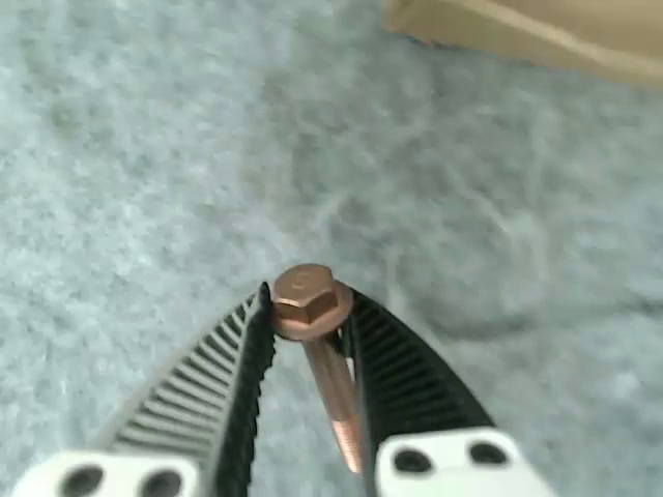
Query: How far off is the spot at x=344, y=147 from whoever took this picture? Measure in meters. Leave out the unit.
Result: 0.152
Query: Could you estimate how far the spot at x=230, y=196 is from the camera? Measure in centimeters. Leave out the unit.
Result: 15.4
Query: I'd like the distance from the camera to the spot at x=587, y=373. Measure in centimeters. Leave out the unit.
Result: 17.2
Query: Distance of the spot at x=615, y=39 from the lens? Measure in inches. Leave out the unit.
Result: 5.7
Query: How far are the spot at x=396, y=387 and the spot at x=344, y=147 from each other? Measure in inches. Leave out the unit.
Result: 3.4
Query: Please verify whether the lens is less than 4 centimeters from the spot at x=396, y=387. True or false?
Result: false
